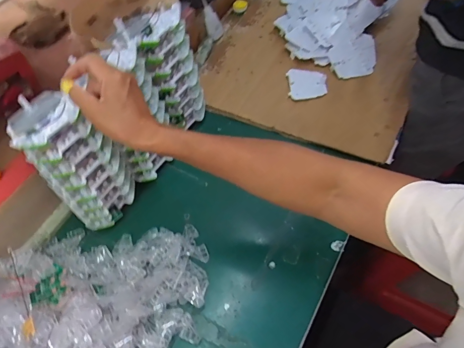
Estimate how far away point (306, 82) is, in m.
0.65
